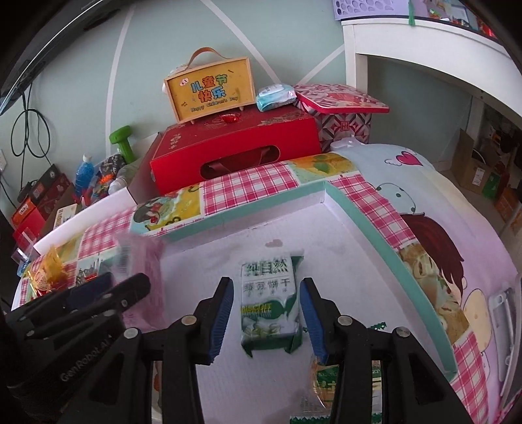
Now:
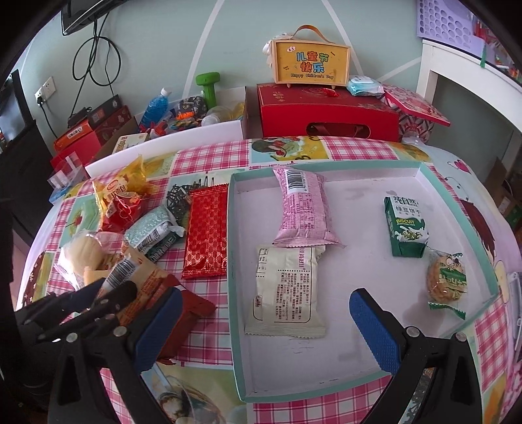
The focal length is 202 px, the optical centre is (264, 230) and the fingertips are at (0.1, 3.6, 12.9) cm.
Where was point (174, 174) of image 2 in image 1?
[80, 257]
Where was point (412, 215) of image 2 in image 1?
[270, 294]
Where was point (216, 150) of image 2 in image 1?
[108, 226]
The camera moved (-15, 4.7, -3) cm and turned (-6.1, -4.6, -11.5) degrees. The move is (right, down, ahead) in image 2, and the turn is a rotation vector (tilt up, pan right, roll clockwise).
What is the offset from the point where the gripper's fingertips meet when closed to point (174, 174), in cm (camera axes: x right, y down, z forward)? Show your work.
In image 1: (80, 257)
Lens distortion: too large to triangulate
Depth ≈ 28.4 cm
Right of the camera ≈ -14.1 cm
Down from the camera ≈ -8.7 cm
From the fingertips = (right, down, depth) - fingertips = (-14.1, -8.7, 28.4) - (0.1, 3.6, 12.9) = (-14.2, -12.3, 15.5) cm
Between the fingers? no
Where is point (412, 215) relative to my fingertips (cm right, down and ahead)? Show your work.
In image 1: (270, 294)
Lens distortion: too large to triangulate
Depth ≈ 17.6 cm
Right of the camera ≈ 16.1 cm
Down from the camera ≈ -1.6 cm
From the fingertips = (right, down, depth) - fingertips = (16.1, -1.6, 17.6) - (0.1, 3.6, 12.9) = (16.0, -5.2, 4.7) cm
Between the fingers? no
